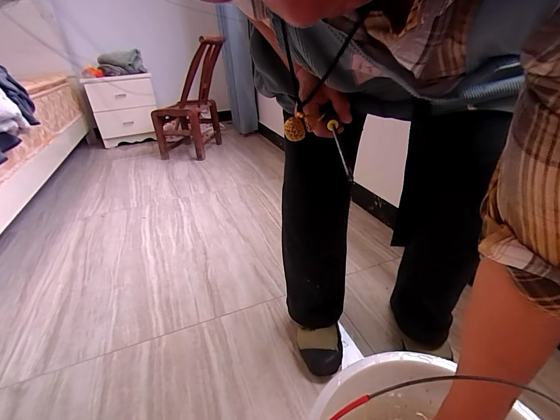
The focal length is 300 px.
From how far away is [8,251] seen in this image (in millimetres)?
1045

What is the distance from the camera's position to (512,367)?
289mm

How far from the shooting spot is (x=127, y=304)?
32.02 inches

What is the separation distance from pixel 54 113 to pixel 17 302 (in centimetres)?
110.4

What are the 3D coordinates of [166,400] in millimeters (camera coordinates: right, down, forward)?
(-229, 382, 592)

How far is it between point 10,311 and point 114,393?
46.3cm

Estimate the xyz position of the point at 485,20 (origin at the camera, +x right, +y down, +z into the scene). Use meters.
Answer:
(0.134, -0.124, 0.193)

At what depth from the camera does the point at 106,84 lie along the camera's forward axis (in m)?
1.860

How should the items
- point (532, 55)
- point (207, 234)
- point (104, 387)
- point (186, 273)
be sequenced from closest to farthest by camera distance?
1. point (532, 55)
2. point (104, 387)
3. point (186, 273)
4. point (207, 234)

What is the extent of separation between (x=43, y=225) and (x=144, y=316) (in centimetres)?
76.3

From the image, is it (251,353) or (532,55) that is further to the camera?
(251,353)

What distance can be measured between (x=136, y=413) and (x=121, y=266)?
49.0cm

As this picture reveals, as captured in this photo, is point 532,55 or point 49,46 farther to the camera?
point 49,46

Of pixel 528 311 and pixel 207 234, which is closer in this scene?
pixel 528 311

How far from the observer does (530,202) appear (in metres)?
0.227

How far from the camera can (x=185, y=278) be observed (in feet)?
2.932

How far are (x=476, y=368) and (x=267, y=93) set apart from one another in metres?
0.505

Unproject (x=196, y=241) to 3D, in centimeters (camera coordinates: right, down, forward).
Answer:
(-29.7, 11.1, 105.0)

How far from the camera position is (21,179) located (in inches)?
44.50

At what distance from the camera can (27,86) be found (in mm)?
1457

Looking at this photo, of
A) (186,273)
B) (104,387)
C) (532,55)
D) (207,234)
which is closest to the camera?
(532,55)

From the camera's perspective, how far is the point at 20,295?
2.821 ft

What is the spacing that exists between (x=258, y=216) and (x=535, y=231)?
0.988m
